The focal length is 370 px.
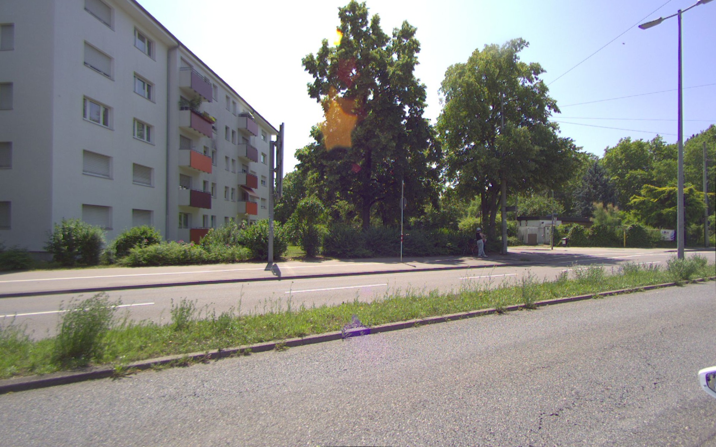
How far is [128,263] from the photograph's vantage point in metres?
14.5

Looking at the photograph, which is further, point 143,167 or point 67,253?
point 143,167

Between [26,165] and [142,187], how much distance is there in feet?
21.1

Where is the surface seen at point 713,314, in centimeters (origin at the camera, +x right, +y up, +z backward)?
(607, -146, -631)

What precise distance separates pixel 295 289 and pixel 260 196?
37.7 metres

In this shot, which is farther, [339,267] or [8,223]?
[8,223]

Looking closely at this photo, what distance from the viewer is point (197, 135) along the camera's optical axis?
28.6 meters

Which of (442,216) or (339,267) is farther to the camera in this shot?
(442,216)

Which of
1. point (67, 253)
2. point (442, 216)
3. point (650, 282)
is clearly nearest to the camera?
point (650, 282)

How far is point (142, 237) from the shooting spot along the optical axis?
1539 cm

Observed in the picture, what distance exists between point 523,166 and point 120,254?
22.1 metres

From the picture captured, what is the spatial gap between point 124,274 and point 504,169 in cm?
2079

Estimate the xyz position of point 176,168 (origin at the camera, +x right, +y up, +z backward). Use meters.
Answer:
(-12.87, 3.84, -25.65)

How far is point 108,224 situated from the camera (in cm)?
2037

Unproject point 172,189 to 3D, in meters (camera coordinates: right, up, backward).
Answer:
(-12.95, 2.41, -25.32)

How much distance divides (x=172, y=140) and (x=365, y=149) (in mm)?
13535

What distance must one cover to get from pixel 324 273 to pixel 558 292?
758cm

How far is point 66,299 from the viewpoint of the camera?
26.6 ft

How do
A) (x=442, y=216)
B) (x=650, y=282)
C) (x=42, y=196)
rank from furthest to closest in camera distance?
1. (x=442, y=216)
2. (x=42, y=196)
3. (x=650, y=282)

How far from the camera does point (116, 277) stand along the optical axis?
11.0 m

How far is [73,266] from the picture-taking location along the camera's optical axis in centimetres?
1350

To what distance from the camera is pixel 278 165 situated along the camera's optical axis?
14.8 metres

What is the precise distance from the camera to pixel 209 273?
12.0 meters
